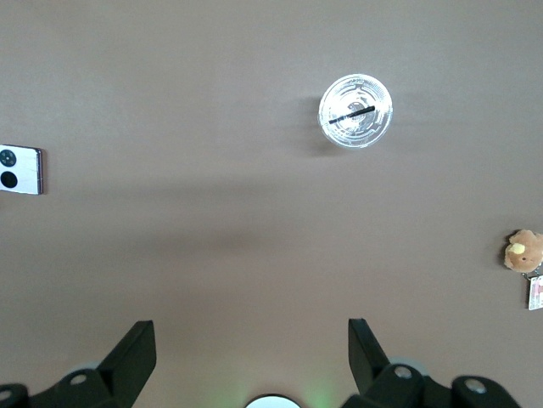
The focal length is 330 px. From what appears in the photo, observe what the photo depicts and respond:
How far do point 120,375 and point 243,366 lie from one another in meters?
0.637

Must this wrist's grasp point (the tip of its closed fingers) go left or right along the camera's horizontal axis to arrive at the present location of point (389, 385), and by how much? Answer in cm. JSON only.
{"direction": "right", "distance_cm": 4.6}

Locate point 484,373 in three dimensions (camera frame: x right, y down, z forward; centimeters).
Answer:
(43.2, 34.5, 66.7)

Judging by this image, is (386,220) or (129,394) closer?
(129,394)

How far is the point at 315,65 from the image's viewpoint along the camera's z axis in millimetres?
555

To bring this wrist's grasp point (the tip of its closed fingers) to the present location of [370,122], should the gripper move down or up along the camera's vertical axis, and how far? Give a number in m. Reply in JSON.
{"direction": "up", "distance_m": 0.171}

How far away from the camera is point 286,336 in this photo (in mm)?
668

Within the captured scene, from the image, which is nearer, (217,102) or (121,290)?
(217,102)

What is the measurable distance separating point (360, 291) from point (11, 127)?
0.727 metres

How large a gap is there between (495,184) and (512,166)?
0.136ft

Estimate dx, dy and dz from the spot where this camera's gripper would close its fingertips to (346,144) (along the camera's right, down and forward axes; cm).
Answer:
(11.1, -14.4, 28.6)

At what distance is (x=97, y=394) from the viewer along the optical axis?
9.5 cm

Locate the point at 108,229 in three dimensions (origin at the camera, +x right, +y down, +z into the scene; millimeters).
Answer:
(-323, 48, 637)

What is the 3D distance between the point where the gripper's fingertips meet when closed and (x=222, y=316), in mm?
536

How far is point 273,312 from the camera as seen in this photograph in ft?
2.159

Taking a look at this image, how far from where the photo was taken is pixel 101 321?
0.681 m

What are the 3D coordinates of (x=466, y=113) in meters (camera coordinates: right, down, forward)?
(0.332, -0.158, 0.561)

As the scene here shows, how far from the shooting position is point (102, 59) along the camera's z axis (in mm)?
569

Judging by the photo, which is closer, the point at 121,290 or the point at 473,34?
the point at 473,34

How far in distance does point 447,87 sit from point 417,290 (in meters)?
0.373

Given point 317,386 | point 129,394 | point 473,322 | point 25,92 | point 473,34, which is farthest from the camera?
point 317,386

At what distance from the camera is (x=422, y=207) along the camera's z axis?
0.599 m

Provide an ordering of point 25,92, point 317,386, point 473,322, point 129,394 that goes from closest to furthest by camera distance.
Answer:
point 129,394, point 25,92, point 473,322, point 317,386

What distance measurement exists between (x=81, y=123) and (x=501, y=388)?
0.682 metres

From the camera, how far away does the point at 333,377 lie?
684 mm

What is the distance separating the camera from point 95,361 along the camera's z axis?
70.3 centimetres

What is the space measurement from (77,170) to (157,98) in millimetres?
208
